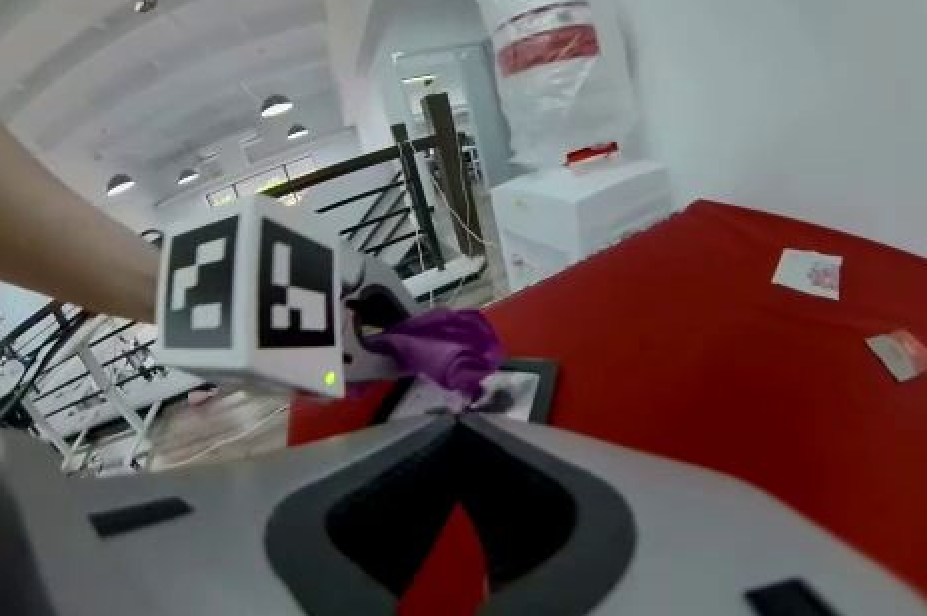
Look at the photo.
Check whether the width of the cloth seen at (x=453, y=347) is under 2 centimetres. No.
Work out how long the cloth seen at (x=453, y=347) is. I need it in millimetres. 84 millimetres.
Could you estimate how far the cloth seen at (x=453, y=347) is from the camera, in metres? 0.215 metres.
